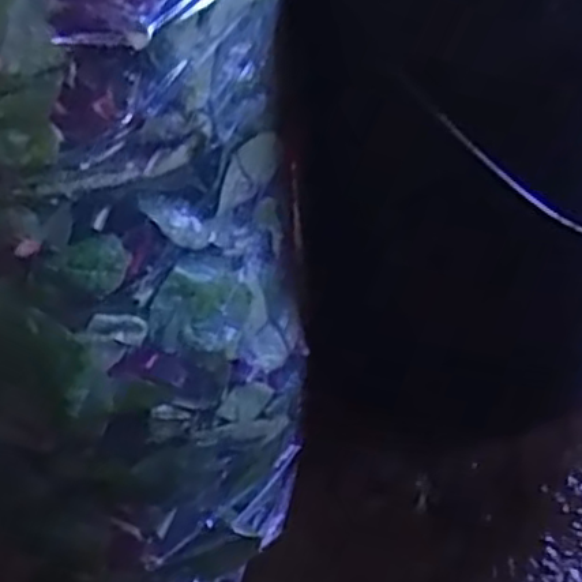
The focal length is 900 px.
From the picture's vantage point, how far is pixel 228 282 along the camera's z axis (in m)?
0.51

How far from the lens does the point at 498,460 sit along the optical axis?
2.172 ft

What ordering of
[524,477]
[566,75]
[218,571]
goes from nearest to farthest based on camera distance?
[566,75] < [218,571] < [524,477]

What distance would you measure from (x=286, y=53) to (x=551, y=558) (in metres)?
0.37

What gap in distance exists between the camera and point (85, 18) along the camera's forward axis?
0.39 m

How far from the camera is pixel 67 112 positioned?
42.8cm

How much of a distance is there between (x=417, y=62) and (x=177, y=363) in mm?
219

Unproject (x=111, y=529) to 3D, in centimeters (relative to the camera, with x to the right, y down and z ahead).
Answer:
(-11.2, 14.9, 55.3)

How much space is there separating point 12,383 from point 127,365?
0.202 ft

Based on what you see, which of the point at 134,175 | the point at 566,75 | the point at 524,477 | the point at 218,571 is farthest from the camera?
the point at 524,477

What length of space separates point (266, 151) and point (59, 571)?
11.98 inches

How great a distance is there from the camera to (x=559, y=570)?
0.58 metres

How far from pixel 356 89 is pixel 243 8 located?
0.13m

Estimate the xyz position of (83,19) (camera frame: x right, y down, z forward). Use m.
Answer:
(-0.088, -0.115, 0.392)

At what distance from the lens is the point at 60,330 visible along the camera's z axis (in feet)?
1.51

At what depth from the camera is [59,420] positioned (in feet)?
1.65

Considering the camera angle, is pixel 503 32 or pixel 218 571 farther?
pixel 218 571

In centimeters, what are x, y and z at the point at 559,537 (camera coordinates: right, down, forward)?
(18.2, 16.7, 59.8)

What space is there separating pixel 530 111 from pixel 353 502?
29.5cm

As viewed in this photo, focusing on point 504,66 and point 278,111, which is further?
point 278,111

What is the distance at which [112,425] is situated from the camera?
506 mm

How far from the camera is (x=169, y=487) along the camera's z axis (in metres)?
0.54

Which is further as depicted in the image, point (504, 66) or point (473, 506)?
point (473, 506)
